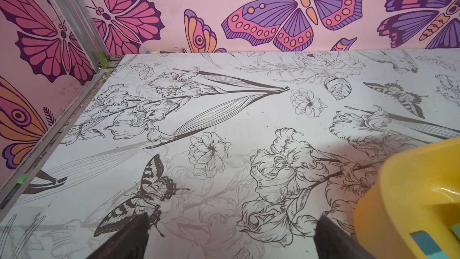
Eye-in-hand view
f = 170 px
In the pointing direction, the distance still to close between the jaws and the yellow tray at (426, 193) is 6.9 cm.
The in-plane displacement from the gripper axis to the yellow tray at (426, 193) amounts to 20.3 cm right and 5.0 cm down.
